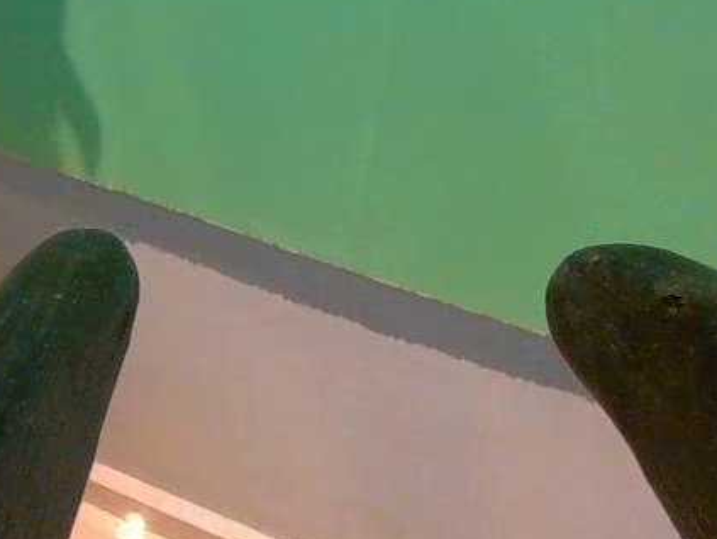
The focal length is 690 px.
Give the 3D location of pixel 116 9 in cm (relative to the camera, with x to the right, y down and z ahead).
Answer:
(-9.3, -9.9, 24.9)

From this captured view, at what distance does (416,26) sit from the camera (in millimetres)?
219

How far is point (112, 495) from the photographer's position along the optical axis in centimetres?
74.6

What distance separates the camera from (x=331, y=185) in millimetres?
284

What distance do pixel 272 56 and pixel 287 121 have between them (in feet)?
0.093

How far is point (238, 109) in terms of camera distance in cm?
26.9

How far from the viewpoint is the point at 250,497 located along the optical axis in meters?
0.659

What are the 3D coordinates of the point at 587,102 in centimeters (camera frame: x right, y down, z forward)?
(7.2, -5.3, 22.0)

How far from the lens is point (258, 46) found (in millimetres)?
243

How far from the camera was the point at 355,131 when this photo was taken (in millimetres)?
258

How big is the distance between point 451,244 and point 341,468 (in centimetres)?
28.0

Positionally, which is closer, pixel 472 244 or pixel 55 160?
pixel 472 244

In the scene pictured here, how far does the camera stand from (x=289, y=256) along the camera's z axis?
335 millimetres

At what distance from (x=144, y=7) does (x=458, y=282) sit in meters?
0.171

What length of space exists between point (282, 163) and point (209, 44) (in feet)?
0.190

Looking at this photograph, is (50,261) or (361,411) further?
(361,411)

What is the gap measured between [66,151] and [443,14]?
204mm

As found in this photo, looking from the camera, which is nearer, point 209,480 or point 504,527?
point 504,527

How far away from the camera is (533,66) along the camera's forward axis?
217 millimetres

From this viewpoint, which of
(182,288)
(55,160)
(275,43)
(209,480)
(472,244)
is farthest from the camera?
(209,480)

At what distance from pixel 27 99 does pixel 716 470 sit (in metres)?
0.313

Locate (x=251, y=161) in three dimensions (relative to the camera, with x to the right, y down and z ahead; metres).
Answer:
(-0.046, -0.046, 0.289)

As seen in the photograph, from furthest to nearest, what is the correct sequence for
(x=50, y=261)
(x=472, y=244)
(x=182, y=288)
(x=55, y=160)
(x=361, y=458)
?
1. (x=361, y=458)
2. (x=182, y=288)
3. (x=55, y=160)
4. (x=472, y=244)
5. (x=50, y=261)
